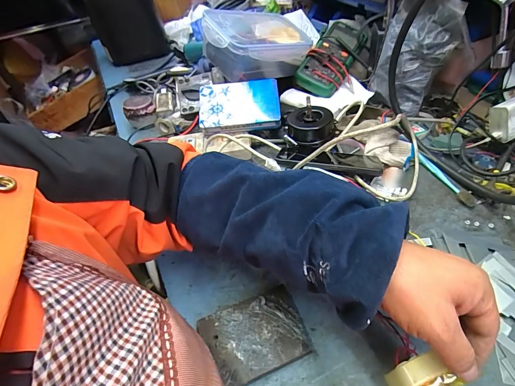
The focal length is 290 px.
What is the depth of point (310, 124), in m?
0.478
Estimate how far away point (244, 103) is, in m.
0.539
